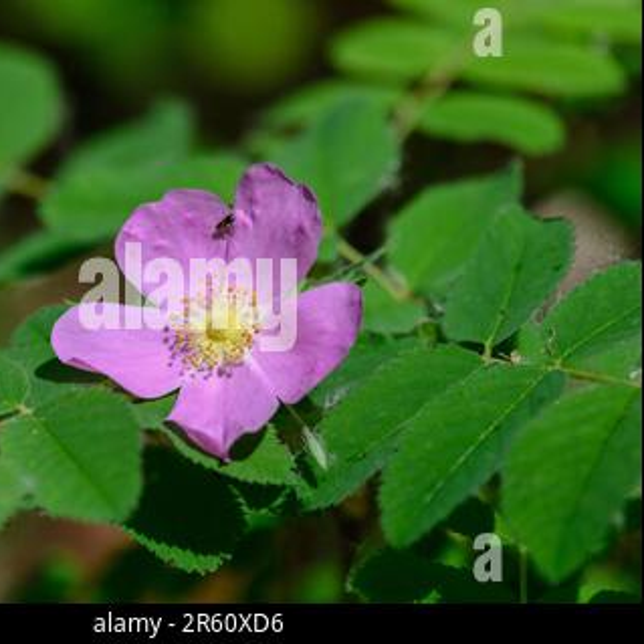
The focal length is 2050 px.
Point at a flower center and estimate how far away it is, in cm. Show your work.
Position in the image: (215, 330)
Opposite edges: (182, 366), (251, 291)
Apparent span = sqrt((251 - 182)^2 + (366 - 291)^2) = 102 px
Actual span ≈ 1.7 cm
Depth = focal length * actual span / apparent span = 2050 * 1.7 / 102 = 34.2 cm
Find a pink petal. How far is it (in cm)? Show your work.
Position in the image: (275, 221)
Opposite edges: (251, 166), (299, 279)
Apparent span = sqrt((299 - 251)^2 + (279 - 166)^2) = 123 px
Actual span ≈ 2.0 cm
Depth = focal length * actual span / apparent span = 2050 * 2.0 / 123 = 33.3 cm
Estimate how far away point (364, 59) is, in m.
0.476
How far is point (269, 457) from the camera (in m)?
0.310
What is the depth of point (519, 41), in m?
0.467
